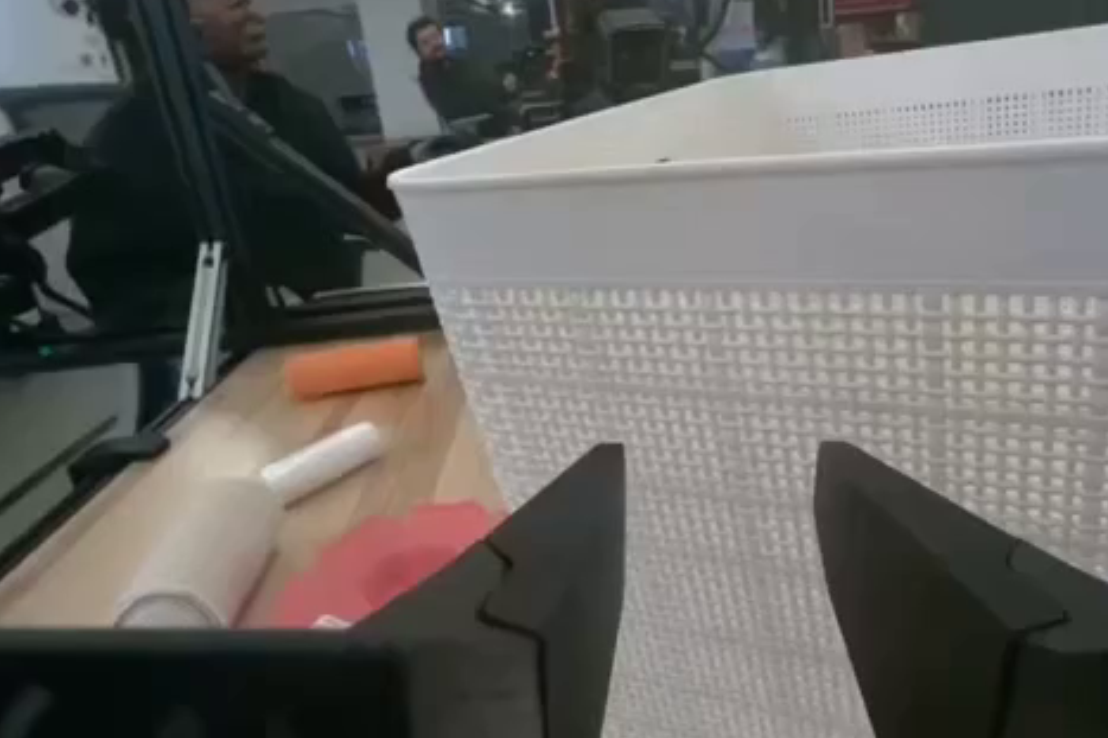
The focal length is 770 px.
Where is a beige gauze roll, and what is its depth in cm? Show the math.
Position in the image: (205, 563)
Opposite edges: (165, 538), (250, 590)
Span in the image = sqrt((250 - 165)^2 + (590 - 538)^2) = 100 px
True span ≈ 5.0 cm
Distance from the camera = focal length * true span / span in the image = 770 * 5.0 / 100 = 38.5 cm
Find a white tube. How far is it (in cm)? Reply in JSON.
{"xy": [338, 454], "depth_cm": 49.6}
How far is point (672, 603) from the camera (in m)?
0.190
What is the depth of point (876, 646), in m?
0.084
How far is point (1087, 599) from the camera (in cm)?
6.2
